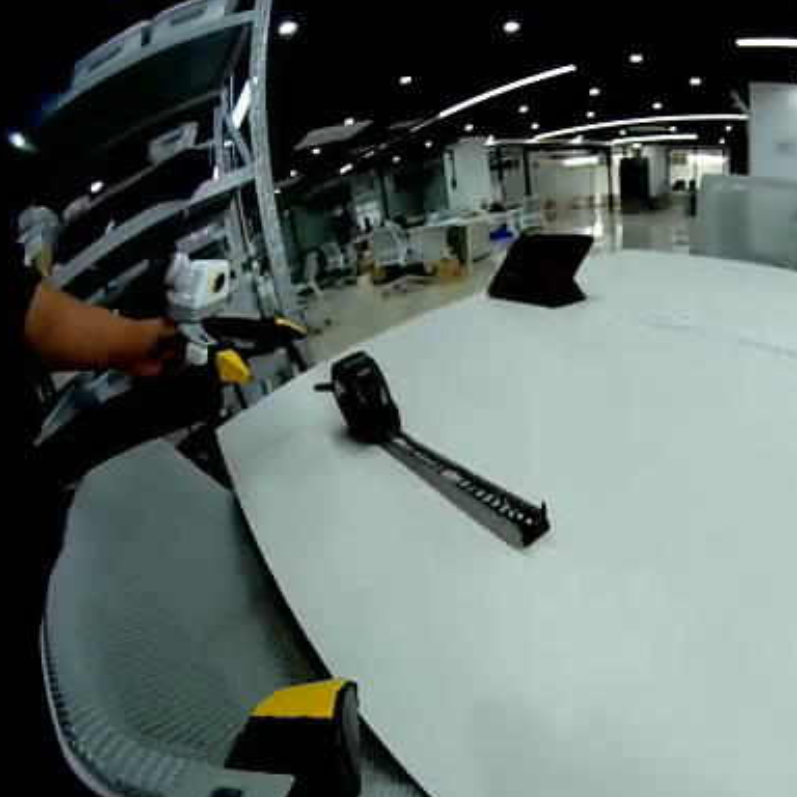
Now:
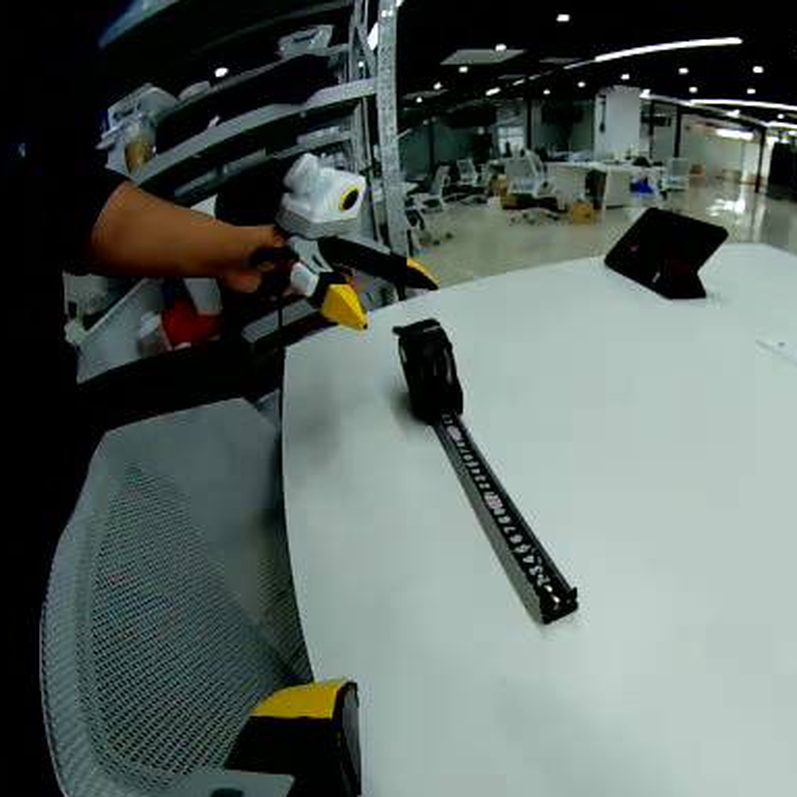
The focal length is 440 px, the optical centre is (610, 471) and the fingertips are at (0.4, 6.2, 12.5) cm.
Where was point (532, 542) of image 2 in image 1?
[494, 491]
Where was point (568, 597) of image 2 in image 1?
[539, 516]
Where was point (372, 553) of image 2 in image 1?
[350, 547]
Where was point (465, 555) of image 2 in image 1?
[437, 522]
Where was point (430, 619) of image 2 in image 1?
[419, 578]
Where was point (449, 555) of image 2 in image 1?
[422, 526]
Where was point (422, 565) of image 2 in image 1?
[400, 541]
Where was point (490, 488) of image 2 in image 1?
[445, 467]
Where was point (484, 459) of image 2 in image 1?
[432, 450]
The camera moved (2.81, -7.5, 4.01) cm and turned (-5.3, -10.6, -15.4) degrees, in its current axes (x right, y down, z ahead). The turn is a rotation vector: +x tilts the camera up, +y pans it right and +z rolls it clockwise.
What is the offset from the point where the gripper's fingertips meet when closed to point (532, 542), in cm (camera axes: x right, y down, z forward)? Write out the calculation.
Same point in image 1: (494, 491)
Lens distortion: small
Without the rotation = (494, 491) rotated by (5.3, 10.6, 15.4) degrees = (581, 431)
Disparity in y = 431 − 542 = -111 px
Pixels from centre = 431 − 471 = -40 px
Depth = (focal length × move down − pixels from centre × move ahead) / disparity = (440 × (-7.5) − (-40) × 4.01) / (-111) = (-3300 − (-160.4)) / (-111) = -3139.6 / (-111) = 28.3 cm
Right of the camera ≈ -5.1 cm
Down from the camera ≈ 4.7 cm
Offset = (right, down, depth) − fingertips = (-5.1, 4.7, 28.3) − (0.4, 6.2, 12.5) = (-5.5, -1.5, 15.8) cm
Would closing now pinch that exact spot? no
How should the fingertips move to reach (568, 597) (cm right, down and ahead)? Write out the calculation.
Same point in image 1: (539, 516)
Lens distortion: small
Without the rotation = (539, 516) rotated by (5.3, 10.6, 15.4) degrees = (616, 466)
Disparity in y = 466 − 597 = -131 px
Pixels from centre = 466 − 471 = -5 px
Depth = (focal length × move down − pixels from centre × move ahead) / disparity = (440 × (-7.5) − (-5) × 4.01) / (-131) = (-3300 − (-20.05)) / (-131) = -3279.95 / (-131) = 25.0 cm
Right of the camera ≈ -2.5 cm
Down from the camera ≈ 7.4 cm
Offset = (right, down, depth) − fingertips = (-2.5, 7.4, 25.0) − (0.4, 6.2, 12.5) = (-2.9, 1.2, 12.5) cm
Would closing now pinch that exact spot? no
